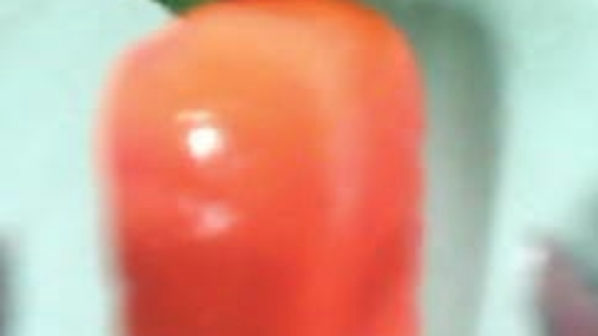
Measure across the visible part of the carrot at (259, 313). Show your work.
Actual size ≈ 3.5 cm
Edges: (121, 325), (419, 301)
Size in pixels = √((419 − 121)² + (325 − 301)²) = 299 px
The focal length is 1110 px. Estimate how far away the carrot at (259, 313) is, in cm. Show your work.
Depth = focal length × actual size ÷ size in pixels = 1110 × 3.5 ÷ 299 = 13.0 cm
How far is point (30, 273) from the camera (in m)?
0.164
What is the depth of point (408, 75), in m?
0.129
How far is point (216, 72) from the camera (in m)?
0.123
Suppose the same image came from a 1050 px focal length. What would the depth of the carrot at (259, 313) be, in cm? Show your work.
Depth = focal length × actual size ÷ size in pixels = 1050 × 3.5 ÷ 299 = 12.3 cm
